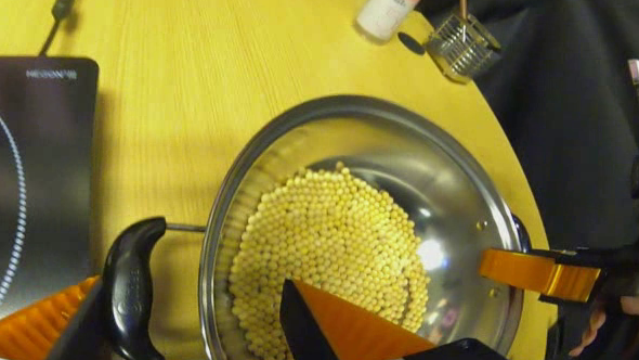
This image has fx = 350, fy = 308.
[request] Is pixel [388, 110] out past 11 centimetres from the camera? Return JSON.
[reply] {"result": true}
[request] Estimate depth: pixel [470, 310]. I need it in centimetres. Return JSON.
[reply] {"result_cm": 24.8}
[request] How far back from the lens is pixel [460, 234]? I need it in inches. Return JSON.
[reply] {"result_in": 10.7}
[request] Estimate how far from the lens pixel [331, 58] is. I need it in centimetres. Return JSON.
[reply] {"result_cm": 37.0}
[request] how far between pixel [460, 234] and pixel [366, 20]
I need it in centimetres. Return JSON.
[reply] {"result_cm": 32.0}
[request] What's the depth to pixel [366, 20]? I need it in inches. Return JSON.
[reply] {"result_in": 16.3}
